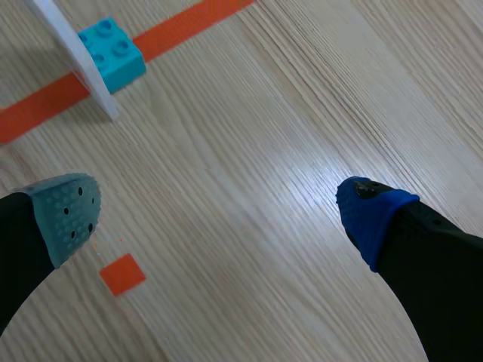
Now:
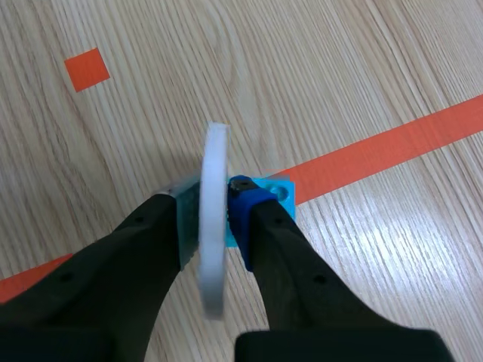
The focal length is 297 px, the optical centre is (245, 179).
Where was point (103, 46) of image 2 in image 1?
out of view
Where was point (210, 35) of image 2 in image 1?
out of view
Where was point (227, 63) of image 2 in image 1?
out of view
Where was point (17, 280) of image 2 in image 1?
out of view
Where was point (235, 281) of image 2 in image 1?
[113, 134]
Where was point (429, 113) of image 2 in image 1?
out of view
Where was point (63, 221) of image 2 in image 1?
out of view
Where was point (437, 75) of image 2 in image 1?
out of view
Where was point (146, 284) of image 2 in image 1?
on the gripper
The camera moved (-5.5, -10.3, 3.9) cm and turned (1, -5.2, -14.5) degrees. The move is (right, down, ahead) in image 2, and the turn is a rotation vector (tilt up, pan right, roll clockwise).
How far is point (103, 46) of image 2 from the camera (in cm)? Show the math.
In image 1: out of view, so can't triangulate
Depth ≈ 18.1 cm
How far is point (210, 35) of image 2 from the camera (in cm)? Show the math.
In image 1: out of view, so can't triangulate
Depth ≈ 18.8 cm
